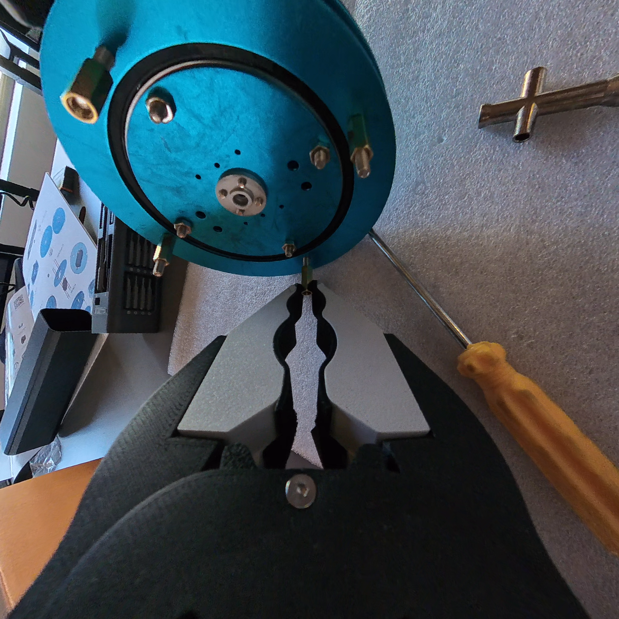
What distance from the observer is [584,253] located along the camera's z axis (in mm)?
95

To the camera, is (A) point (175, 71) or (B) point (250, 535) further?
(A) point (175, 71)

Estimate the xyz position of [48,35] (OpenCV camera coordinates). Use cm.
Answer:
(-6.5, -6.8, 6.5)

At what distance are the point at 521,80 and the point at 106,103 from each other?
0.508 ft

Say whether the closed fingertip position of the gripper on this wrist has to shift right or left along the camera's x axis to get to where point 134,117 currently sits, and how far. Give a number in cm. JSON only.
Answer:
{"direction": "left", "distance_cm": 5.2}

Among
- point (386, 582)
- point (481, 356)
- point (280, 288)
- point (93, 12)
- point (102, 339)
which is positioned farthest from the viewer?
point (102, 339)

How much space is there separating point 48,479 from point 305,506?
0.305m

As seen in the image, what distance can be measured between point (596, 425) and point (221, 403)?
0.126 m

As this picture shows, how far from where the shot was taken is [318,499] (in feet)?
0.161

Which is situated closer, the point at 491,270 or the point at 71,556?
the point at 71,556

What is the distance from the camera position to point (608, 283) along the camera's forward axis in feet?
0.300

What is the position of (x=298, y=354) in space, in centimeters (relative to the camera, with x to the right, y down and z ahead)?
(-0.6, 2.7, 15.6)

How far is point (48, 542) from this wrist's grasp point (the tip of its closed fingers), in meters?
0.246

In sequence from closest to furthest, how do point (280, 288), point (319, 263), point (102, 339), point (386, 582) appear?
point (386, 582) < point (319, 263) < point (280, 288) < point (102, 339)

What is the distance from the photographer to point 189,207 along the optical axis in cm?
10.6

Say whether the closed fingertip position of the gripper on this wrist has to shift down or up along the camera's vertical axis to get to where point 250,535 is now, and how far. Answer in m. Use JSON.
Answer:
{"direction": "down", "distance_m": 0.053}

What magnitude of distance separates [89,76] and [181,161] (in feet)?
0.098

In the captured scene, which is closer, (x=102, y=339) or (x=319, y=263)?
(x=319, y=263)

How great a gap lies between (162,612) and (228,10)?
4.49 inches

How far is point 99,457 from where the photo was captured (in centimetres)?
27.7

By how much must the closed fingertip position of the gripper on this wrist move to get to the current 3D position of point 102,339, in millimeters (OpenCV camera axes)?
(-232, 48, 138)

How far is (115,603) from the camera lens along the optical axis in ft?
0.125

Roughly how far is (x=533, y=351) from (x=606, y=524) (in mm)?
53

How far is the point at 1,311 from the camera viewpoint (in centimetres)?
142.1

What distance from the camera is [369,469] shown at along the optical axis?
0.185 feet

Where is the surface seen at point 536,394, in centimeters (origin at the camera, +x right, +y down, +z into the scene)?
(7.7, 2.9, 8.9)

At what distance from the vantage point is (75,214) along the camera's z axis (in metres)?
0.365
